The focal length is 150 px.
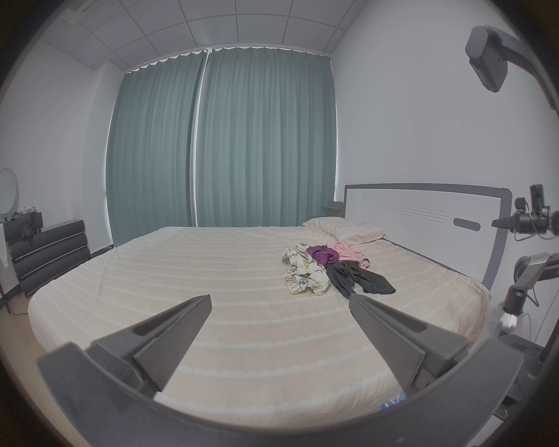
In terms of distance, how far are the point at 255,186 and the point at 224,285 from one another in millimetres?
1396

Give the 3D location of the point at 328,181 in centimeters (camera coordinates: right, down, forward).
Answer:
(65.1, -55.0, 188.5)

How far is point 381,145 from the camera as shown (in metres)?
1.016

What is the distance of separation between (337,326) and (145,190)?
7.848 ft

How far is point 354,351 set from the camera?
264 millimetres

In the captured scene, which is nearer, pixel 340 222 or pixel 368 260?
pixel 368 260

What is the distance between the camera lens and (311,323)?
1.208 ft

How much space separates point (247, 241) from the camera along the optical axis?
107.1cm

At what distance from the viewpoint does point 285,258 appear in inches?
27.84

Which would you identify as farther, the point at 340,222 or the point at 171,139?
the point at 171,139

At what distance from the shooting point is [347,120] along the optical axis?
1.452 meters

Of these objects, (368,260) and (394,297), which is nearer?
(394,297)

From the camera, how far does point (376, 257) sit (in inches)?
30.99

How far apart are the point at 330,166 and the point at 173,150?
2010 millimetres

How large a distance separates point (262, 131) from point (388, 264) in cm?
180.0

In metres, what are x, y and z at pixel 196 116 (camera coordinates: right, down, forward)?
(-1.006, -1.308, 1.472)

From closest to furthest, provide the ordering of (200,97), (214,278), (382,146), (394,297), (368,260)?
(394,297) → (214,278) → (368,260) → (382,146) → (200,97)

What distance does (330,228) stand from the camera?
3.840 ft

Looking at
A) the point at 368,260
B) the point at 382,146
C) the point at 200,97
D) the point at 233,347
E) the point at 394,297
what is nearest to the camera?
the point at 233,347

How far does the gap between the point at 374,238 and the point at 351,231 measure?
0.655 ft

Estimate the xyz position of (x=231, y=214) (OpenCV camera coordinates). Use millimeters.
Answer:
(-569, -101, 1790)

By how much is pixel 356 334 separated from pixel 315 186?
178.1 cm

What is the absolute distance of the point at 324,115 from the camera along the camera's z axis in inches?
65.82
